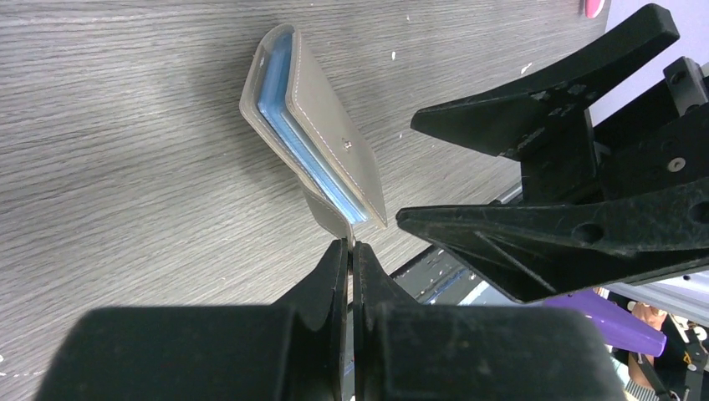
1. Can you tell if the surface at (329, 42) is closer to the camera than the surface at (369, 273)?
No.
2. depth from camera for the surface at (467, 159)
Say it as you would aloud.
Thirty-eight centimetres.
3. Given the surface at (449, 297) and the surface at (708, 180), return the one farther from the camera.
The surface at (449, 297).
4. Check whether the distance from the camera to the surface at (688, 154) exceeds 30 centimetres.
No.
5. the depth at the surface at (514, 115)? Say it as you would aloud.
Twenty centimetres.
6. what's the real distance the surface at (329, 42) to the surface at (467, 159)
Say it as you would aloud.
Twenty-one centimetres.
